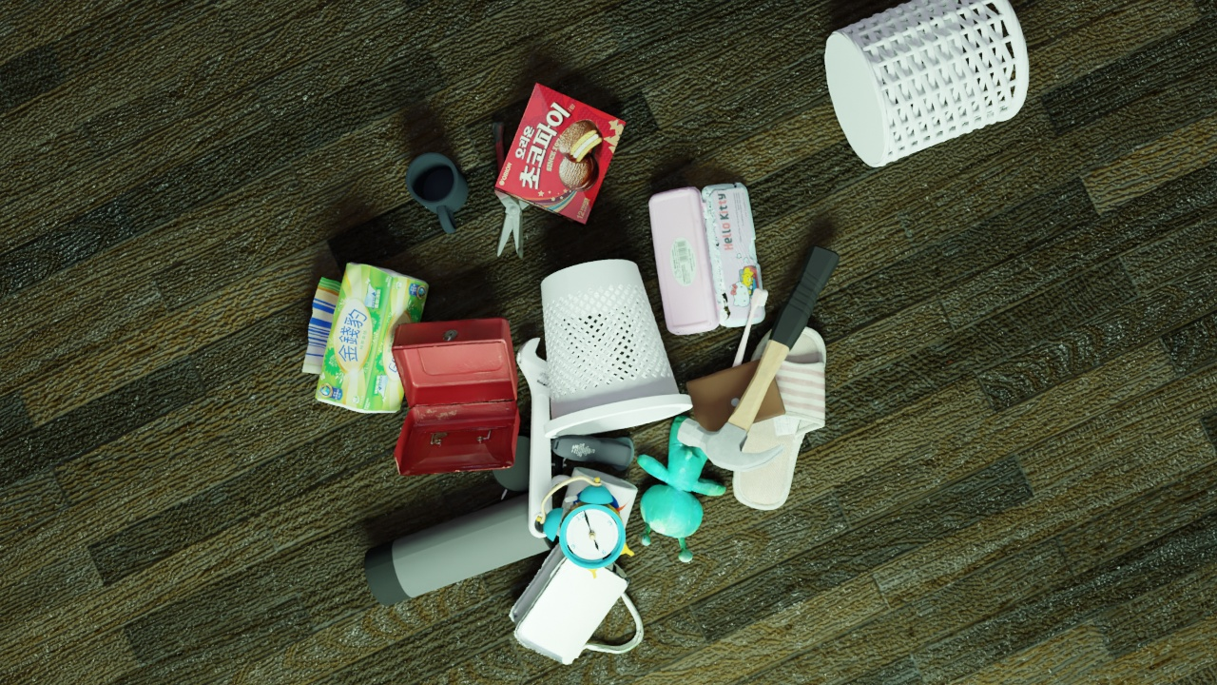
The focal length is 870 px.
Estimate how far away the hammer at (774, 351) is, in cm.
116.4
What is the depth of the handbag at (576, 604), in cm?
120.6
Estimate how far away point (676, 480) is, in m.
1.163
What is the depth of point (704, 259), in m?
1.171
